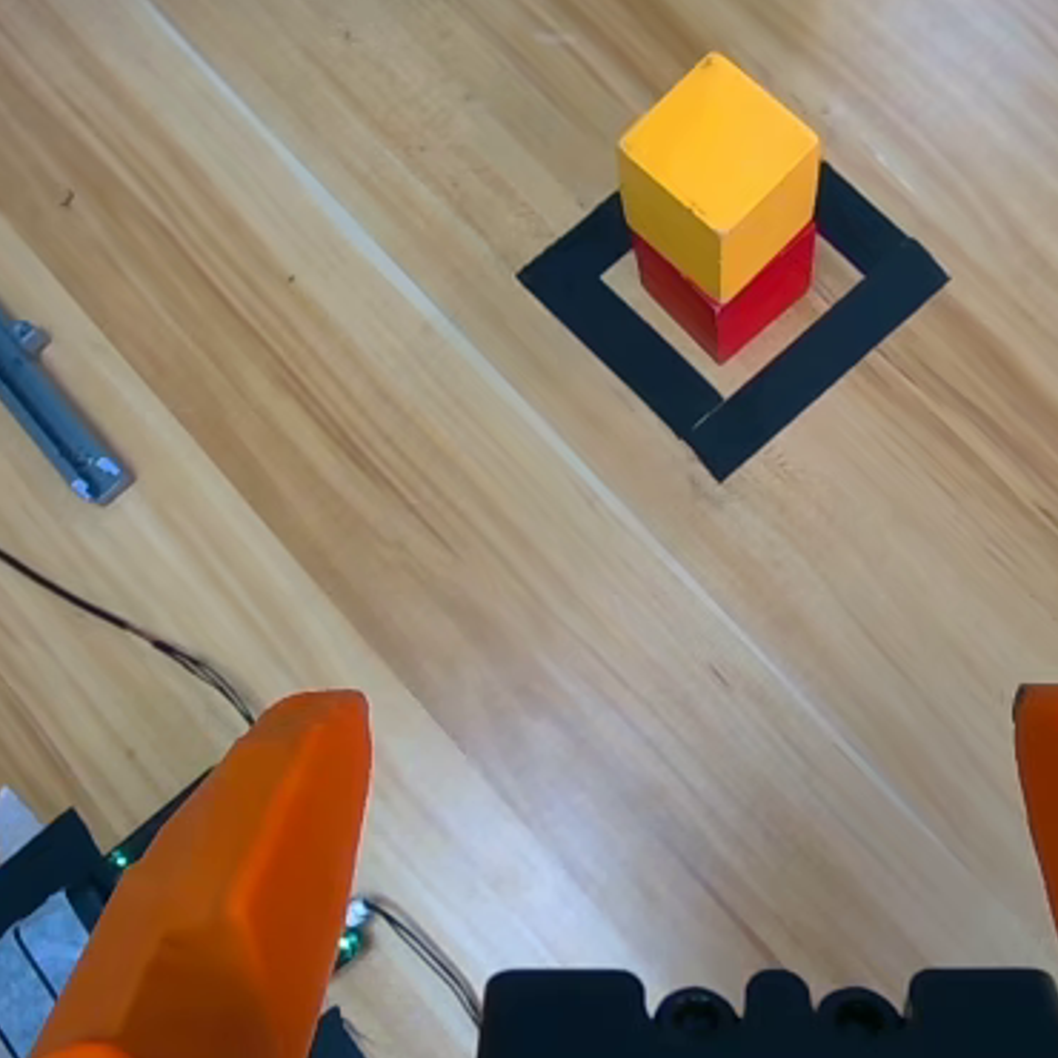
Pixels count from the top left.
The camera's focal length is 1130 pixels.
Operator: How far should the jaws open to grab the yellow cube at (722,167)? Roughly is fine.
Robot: 52 mm
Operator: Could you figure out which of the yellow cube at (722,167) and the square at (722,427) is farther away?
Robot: the square
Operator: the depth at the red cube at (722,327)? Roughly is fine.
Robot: 345 mm
